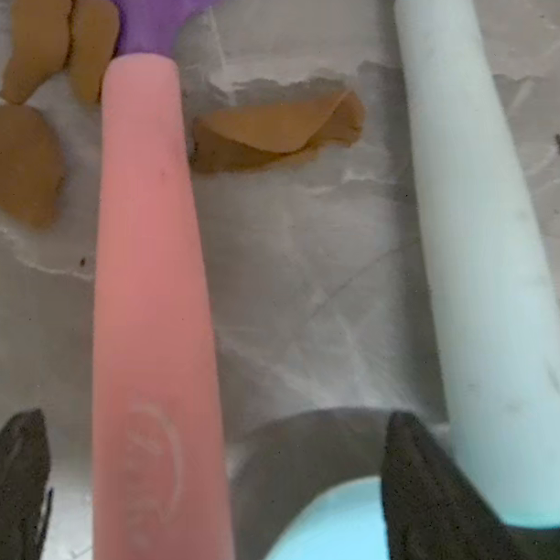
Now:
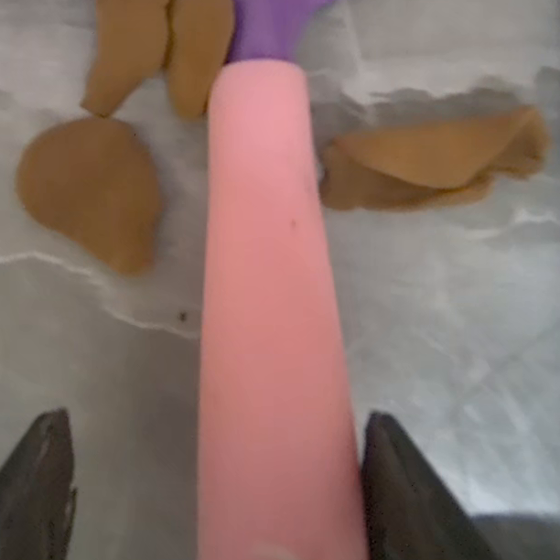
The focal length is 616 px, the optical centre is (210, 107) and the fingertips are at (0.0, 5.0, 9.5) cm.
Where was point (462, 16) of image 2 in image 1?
[302, 22]
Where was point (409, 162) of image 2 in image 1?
[254, 132]
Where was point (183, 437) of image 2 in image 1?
[81, 361]
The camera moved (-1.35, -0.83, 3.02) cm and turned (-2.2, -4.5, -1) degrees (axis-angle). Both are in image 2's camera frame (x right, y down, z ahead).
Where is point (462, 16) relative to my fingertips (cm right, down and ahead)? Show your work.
Match in image 1: (302, 22)
Lens distortion: small
With the camera's turn undone = (302, 22) rotated by (2.2, 4.5, 1) degrees = (355, -2)
Disparity in x = 355 − 462 = -107 px
Pixels from centre = 355 − 210 = 145 px
Depth = (focal length × move right − pixels from centre × move ahead) ÷ disparity = (616 × (-1.35) − 145 × 3.02) ÷ (-107) = (-831.6 − 437.9) ÷ (-107) = -1269.5 ÷ (-107) = 11.9 cm
Right of the camera ≈ 4.9 cm
Down from the camera ≈ -1.6 cm
From the fingertips = (right, down, depth) − fingertips = (4.9, -1.6, 11.9) − (0.0, 5.0, 9.5) = (4.9, -6.6, 2.4) cm
Between the fingers? no
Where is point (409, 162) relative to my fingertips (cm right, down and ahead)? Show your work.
Match in image 1: (254, 132)
Lens distortion: small
With the camera's turn undone = (254, 132) rotated by (2.2, 4.5, 1) degrees = (303, 110)
Disparity in x = 303 − 409 = -106 px
Pixels from centre = 303 − 210 = 93 px
Depth = (focal length × move right − pixels from centre × move ahead) ÷ disparity = (616 × (-1.35) − 93 × 3.02) ÷ (-106) = (-831.6 − 280.86) ÷ (-106) = -1112.46 ÷ (-106) = 10.5 cm
Right of the camera = (x − centre x) × depth ÷ focal length = (409 − 210) × 10.5 ÷ 616 = 3.4 cm
Down from the camera = (y − centre y) × depth ÷ focal length = (162 − 107) × 10.5 ÷ 616 = 0.9 cm
From the fingertips = (right, down, depth) − fingertips = (3.4, 0.9, 10.5) − (0.0, 5.0, 9.5) = (3.4, -4.1, 1.0) cm
Between the fingers? no
